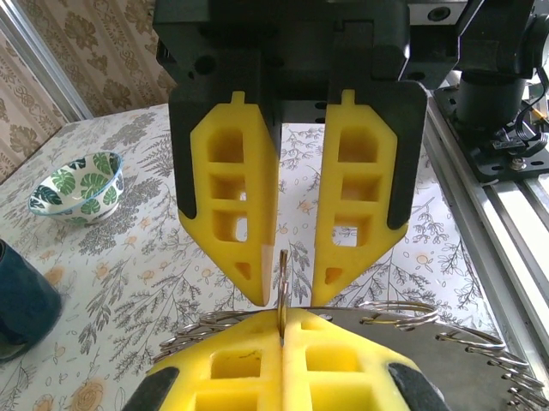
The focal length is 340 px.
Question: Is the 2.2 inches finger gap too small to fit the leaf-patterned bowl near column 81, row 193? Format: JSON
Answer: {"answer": true}

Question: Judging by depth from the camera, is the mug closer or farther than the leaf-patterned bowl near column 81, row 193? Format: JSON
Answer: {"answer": "closer"}

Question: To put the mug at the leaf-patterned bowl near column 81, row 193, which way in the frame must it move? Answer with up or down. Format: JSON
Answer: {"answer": "up"}

